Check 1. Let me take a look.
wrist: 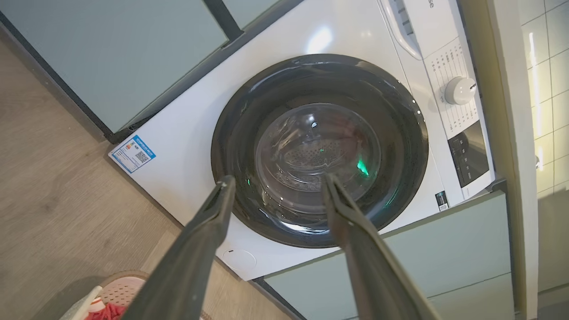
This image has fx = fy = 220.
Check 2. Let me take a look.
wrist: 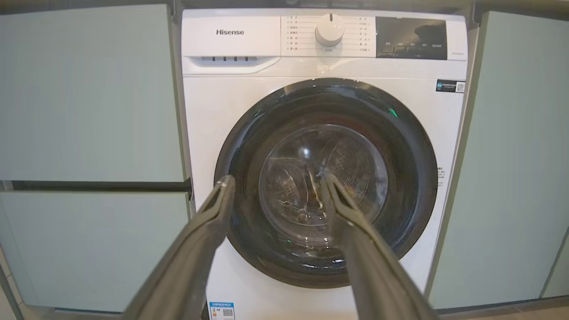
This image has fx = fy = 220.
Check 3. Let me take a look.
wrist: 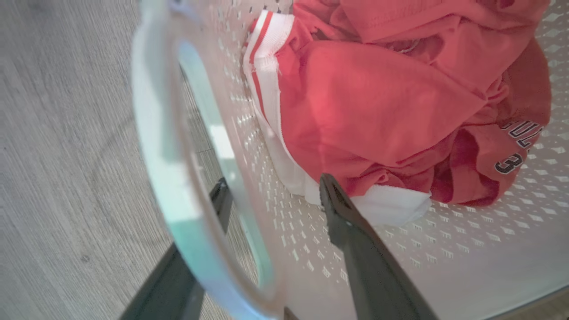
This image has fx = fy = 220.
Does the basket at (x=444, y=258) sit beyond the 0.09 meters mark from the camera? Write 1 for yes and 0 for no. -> 1
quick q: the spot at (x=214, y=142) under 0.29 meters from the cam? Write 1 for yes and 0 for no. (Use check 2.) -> 0
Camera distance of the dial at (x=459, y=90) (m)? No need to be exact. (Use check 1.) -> about 0.42 meters
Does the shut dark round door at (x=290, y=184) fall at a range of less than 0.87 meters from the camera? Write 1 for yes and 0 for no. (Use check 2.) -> 1
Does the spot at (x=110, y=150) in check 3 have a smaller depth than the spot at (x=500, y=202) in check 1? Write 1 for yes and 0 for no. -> 1
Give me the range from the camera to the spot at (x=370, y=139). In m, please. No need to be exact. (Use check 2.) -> about 0.48 meters
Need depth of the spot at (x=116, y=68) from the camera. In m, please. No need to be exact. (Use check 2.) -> about 0.43 meters
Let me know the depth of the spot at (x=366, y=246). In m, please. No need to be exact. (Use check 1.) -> about 0.07 meters
